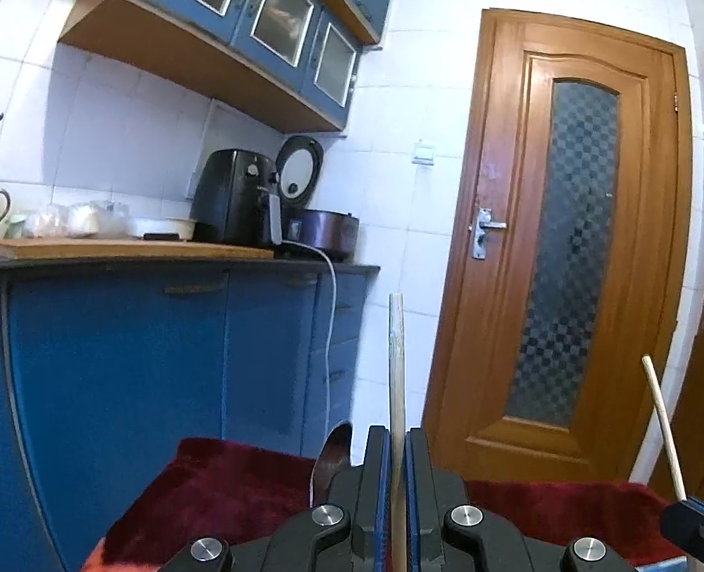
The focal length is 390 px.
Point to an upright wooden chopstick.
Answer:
(397, 371)

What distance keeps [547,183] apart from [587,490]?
1.12 meters

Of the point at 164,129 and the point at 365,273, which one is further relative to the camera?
the point at 365,273

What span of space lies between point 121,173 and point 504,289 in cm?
128.0

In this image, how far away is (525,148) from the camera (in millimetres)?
1236

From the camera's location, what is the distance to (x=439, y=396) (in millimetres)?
1368

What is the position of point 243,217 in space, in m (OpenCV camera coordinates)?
(-0.301, -0.193, 1.046)

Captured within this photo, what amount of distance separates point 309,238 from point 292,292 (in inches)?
13.45

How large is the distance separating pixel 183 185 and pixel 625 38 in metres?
1.74

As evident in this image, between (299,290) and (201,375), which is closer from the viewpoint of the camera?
(201,375)

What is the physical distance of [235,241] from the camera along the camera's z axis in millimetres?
1038

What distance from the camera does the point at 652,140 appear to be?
3.423 ft

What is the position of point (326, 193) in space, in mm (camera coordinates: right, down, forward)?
(-106, -374, 1561)

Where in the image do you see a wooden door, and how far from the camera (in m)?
[568, 257], 1.193 m

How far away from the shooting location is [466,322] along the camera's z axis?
132.8 centimetres

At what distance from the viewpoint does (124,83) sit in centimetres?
88.8

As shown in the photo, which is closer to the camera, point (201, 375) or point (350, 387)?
point (201, 375)

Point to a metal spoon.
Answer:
(337,454)

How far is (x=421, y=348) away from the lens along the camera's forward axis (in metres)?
1.42

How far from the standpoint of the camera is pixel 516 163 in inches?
49.23
